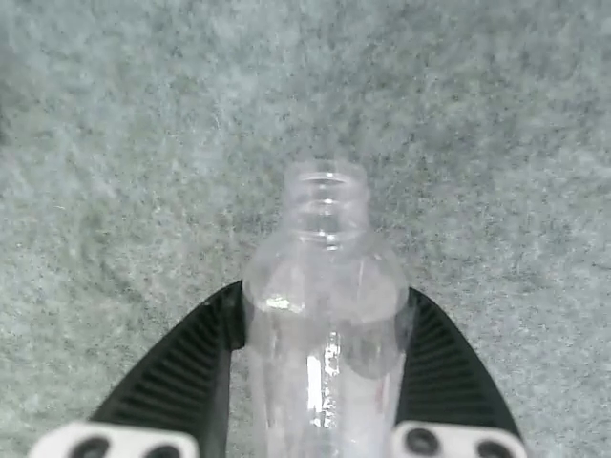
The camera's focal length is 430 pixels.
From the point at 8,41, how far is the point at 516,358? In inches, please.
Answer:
9.4 in
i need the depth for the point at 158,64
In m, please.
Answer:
0.156 m
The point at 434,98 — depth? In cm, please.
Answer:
16.1 cm
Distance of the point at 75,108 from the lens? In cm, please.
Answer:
15.8 cm
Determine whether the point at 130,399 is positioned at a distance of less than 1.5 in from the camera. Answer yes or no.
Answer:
no
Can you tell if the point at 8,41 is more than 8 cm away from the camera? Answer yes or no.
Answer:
yes
